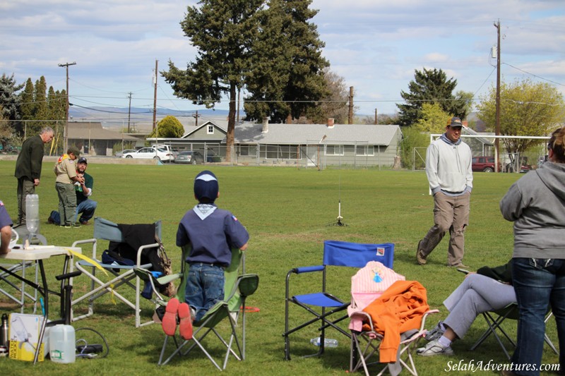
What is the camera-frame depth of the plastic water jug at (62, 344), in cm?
534.4
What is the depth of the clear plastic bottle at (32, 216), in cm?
623.4
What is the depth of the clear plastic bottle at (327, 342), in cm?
602.7
